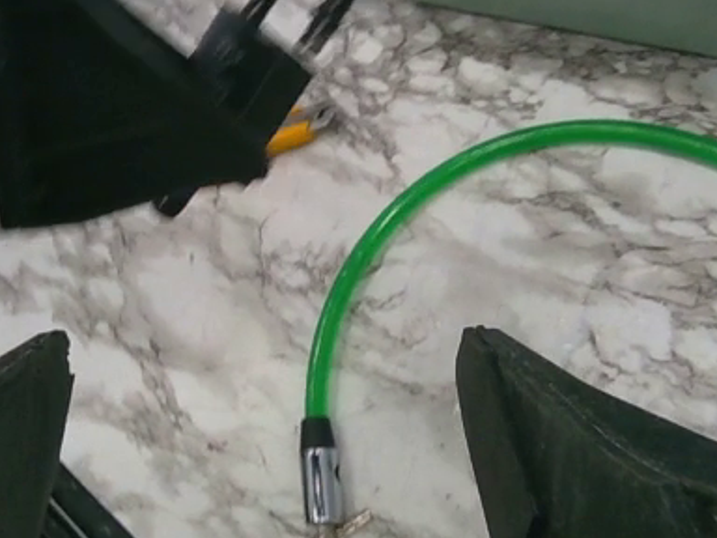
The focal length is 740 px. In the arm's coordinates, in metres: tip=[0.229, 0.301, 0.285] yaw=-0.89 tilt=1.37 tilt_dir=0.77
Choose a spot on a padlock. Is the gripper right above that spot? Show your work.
Padlock: at (260, 77)
Going straight down, the gripper lands at: (526, 515)
Gap right in the image ≈ -0.022 m
Gap up in the image ≈ 0.106 m
Image right, in the arm's axes = (cos(yaw), sin(yaw)) = (cos(-0.89), sin(-0.89)) = (0.629, -0.777)
Image up, in the arm's axes = (-sin(yaw), cos(yaw)) = (0.777, 0.629)
Move = gap right × image right + gap up × image up = -0.022 × (0.629, -0.777) + 0.106 × (0.777, 0.629) = (0.069, 0.084) m
New position = tip + move = (0.229, 0.301) + (0.069, 0.084) = (0.298, 0.385) m
Length of the move = √(0.069² + 0.084²) = 0.109 m
Lined up (within 0.02 m)? 0.109 ≥ 0.02, so no
